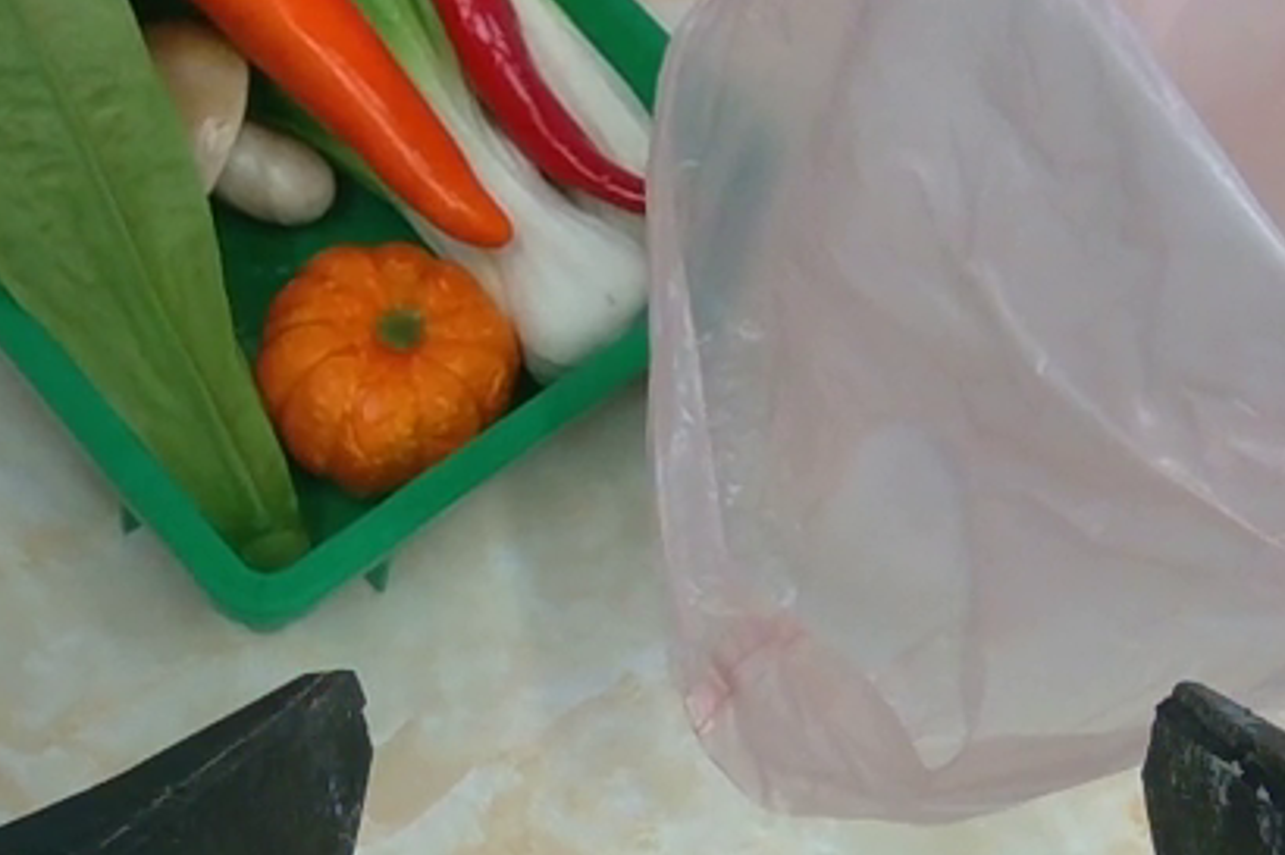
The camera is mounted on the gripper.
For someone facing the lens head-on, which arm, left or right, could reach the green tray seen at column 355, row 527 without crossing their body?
right

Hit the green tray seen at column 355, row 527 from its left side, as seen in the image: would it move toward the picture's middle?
yes

